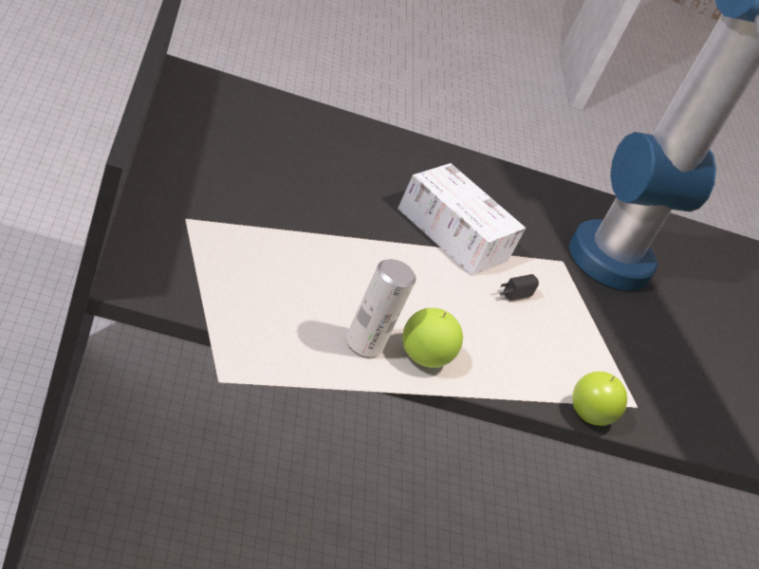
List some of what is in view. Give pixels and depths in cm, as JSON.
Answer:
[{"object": "plug", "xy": [520, 286], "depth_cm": 183.7}]

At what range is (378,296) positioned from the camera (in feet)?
5.205

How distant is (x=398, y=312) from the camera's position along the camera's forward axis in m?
1.606

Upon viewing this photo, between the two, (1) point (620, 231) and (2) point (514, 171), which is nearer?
(1) point (620, 231)

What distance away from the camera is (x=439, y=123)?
360.8cm

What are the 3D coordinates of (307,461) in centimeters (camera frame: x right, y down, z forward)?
(-14.0, 34.6, 244.0)

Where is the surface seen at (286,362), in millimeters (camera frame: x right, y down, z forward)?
(-118, 100, 1590)

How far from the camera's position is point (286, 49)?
362.7cm

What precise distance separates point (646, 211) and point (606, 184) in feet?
5.873

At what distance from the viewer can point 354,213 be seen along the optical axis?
1.889 metres

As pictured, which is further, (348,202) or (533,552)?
(533,552)

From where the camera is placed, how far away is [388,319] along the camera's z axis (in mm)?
1606

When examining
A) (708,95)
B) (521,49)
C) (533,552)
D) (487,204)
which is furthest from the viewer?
(521,49)

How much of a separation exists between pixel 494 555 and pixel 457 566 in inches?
3.67

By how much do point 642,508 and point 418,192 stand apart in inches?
43.71

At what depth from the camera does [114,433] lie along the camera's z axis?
232.5 cm

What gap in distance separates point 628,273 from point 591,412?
0.362 m

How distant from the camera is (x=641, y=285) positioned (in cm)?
198.8
